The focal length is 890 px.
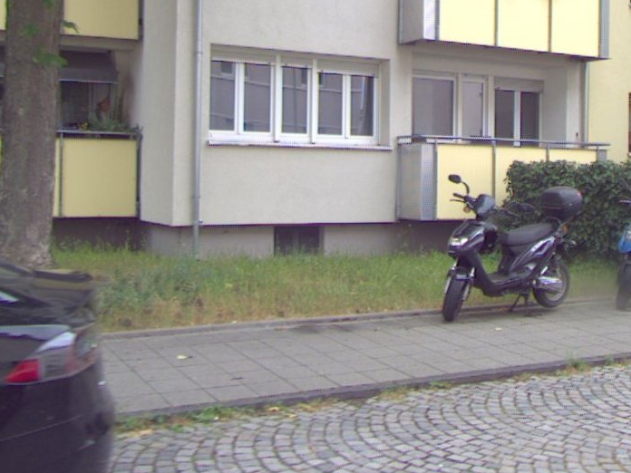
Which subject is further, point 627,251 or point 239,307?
point 627,251

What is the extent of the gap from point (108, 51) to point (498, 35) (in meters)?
6.50

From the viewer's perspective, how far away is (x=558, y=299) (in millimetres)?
9228

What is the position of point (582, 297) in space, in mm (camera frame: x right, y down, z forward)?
(2806, 617, 9303)

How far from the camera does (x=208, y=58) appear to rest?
532 inches

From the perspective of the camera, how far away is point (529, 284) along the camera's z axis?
898 centimetres

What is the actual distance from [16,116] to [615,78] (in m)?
11.8

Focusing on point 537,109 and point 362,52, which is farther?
point 537,109

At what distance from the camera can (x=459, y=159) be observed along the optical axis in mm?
14222

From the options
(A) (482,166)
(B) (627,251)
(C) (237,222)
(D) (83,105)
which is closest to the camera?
(B) (627,251)

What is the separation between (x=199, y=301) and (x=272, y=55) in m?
6.27

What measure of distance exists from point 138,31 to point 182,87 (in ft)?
5.88

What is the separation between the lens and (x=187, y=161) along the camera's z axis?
12902 millimetres

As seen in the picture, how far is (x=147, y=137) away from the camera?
536 inches

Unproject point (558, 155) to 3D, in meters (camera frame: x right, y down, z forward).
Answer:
(3.55, -1.14, 12.78)

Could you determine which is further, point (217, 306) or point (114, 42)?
point (114, 42)

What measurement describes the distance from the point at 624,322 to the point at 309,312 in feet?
9.59

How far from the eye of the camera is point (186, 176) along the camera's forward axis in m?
12.9

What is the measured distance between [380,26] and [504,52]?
8.84ft

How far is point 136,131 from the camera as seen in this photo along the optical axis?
46.2ft

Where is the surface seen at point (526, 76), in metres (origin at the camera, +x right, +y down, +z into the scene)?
(4.00, -2.91, 16.51)

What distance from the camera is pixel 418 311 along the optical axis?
847cm

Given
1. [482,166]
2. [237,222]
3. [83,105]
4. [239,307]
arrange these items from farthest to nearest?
[83,105], [482,166], [237,222], [239,307]
